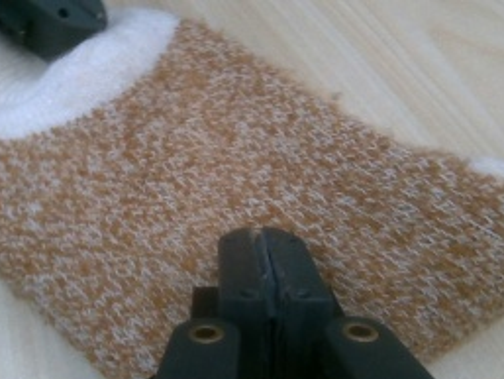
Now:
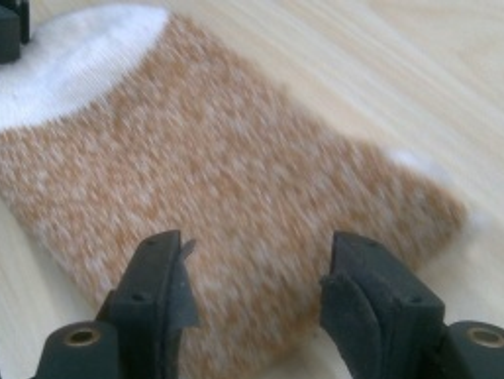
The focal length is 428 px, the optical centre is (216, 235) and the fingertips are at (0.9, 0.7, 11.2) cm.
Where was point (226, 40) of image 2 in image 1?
[252, 45]
